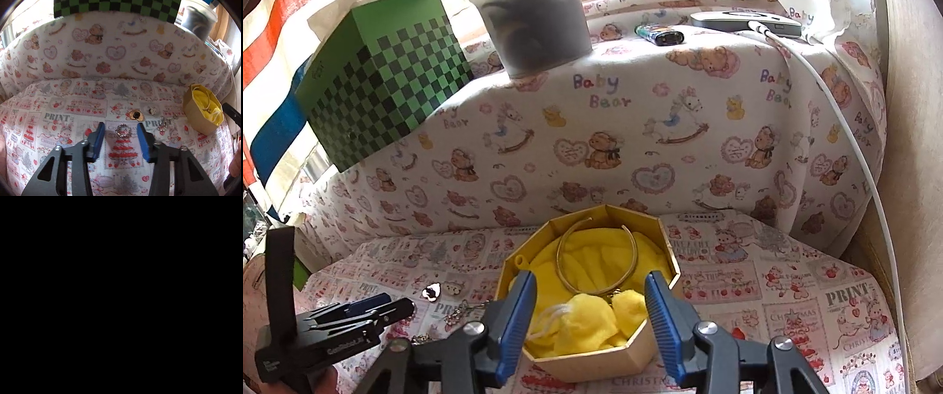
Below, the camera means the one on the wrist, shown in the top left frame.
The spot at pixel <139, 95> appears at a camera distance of 177 millimeters.
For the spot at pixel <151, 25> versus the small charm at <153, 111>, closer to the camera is the spot at pixel <151, 25>.
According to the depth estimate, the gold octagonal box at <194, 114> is 137 millimeters from the camera.
